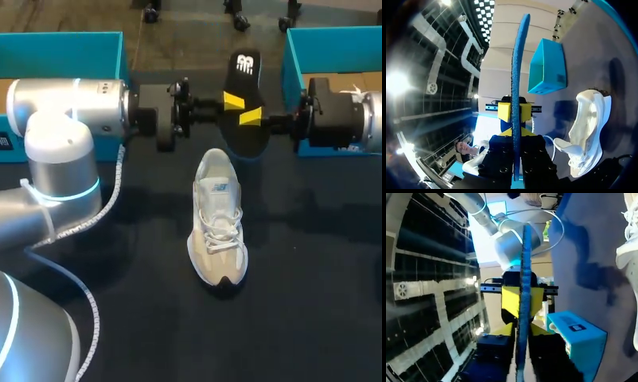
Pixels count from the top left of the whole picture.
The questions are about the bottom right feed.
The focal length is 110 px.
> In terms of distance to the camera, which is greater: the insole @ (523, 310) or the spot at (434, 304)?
the spot at (434, 304)
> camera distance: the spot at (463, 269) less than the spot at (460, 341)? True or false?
false
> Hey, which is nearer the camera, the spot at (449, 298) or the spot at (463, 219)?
the spot at (449, 298)
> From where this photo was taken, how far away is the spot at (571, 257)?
approximately 0.51 metres
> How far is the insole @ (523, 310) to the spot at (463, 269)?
approximately 5.89 metres
